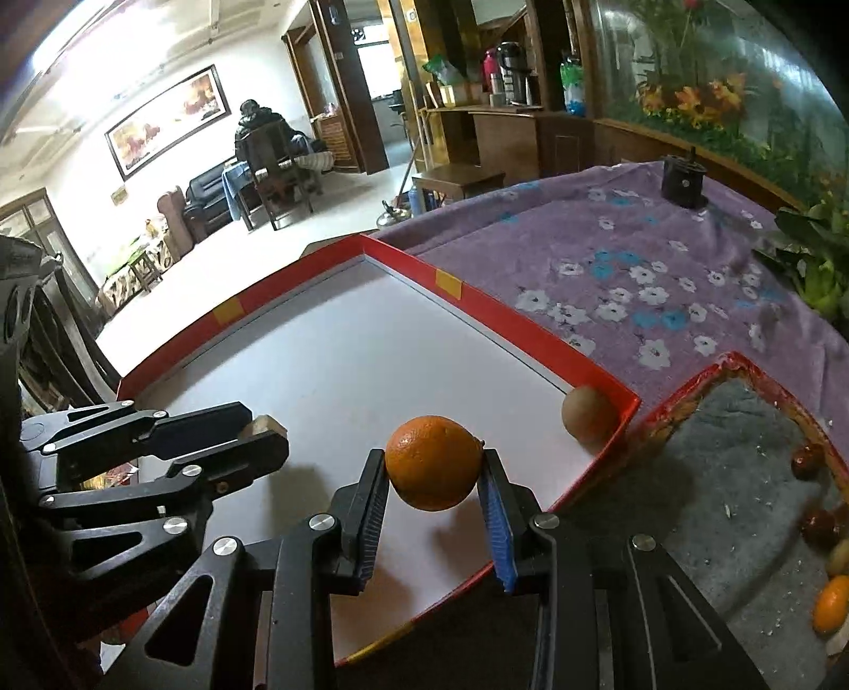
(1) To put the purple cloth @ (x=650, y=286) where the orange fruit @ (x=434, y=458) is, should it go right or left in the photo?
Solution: left
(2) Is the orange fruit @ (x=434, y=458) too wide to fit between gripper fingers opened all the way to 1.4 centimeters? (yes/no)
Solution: yes
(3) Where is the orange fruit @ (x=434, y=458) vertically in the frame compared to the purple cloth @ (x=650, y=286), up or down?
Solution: down
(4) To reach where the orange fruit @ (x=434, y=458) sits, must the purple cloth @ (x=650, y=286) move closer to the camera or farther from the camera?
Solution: closer
